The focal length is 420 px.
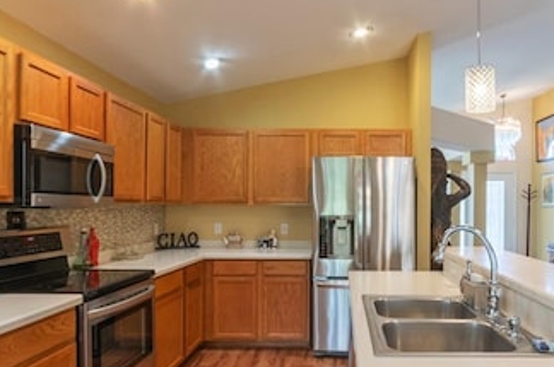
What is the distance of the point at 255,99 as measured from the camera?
4517mm

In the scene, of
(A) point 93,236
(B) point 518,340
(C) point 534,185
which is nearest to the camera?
(B) point 518,340

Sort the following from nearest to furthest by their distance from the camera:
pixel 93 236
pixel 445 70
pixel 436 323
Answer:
pixel 436 323 < pixel 93 236 < pixel 445 70

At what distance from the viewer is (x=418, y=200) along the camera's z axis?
3.71 metres

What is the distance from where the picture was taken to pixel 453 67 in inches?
206

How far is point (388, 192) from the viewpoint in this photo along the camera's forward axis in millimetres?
3581

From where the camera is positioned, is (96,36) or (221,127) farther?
(221,127)

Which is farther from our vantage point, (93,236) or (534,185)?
(534,185)

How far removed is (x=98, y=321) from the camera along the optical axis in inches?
89.3

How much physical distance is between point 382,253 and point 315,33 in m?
1.91

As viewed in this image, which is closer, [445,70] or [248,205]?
[248,205]

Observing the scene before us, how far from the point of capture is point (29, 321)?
73.8 inches

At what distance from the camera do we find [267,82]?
14.7 feet

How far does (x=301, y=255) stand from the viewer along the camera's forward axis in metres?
3.87

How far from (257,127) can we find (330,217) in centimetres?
134

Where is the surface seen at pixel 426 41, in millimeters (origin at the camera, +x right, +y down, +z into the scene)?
(1365, -1272, 3656)

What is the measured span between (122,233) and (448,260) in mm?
2703

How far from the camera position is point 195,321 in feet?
12.2

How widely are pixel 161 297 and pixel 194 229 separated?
1534 millimetres

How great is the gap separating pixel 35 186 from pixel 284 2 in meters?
1.80

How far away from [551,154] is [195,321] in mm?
6866

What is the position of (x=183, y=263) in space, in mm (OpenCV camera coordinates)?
(-691, 631, 3441)

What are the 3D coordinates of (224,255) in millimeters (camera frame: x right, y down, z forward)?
(-431, 652, 3925)
